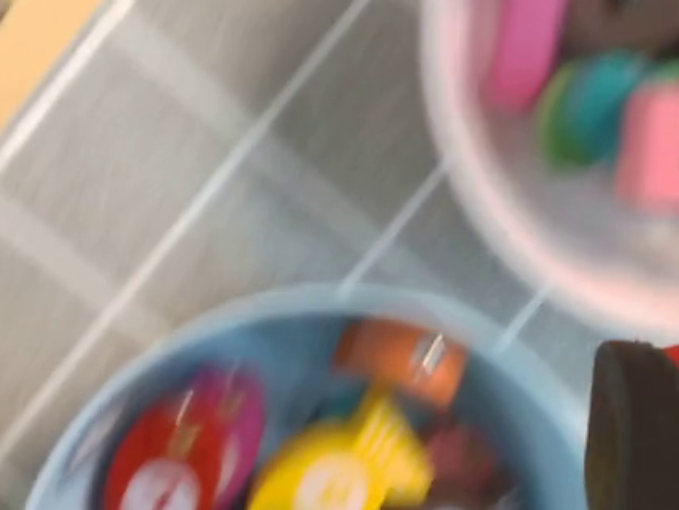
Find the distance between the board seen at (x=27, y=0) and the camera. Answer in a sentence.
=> The board seen at (x=27, y=0) has a depth from the camera of 21.4 centimetres.
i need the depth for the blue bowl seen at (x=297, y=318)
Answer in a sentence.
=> The distance from the camera to the blue bowl seen at (x=297, y=318) is 22.7 centimetres.
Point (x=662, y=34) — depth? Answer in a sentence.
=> Along the camera's viewing axis, point (x=662, y=34) is 20.3 centimetres out.
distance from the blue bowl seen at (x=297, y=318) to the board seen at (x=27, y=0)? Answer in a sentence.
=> Measured point to point, the blue bowl seen at (x=297, y=318) and the board seen at (x=27, y=0) are 9.1 centimetres apart.
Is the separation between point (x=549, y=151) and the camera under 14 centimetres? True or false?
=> false
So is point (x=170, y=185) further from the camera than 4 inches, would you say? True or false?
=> true
